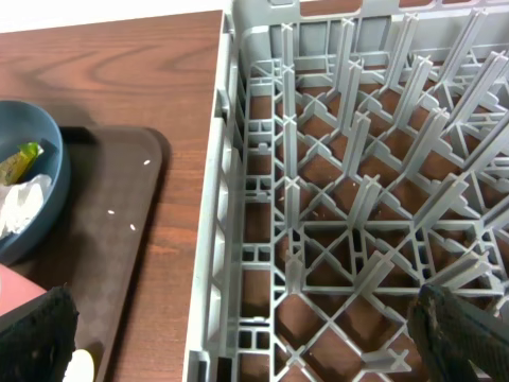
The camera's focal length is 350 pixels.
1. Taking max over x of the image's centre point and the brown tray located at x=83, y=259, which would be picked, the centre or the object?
the centre
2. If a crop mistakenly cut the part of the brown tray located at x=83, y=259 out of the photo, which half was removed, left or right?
left
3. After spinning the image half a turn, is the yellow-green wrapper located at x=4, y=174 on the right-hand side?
yes
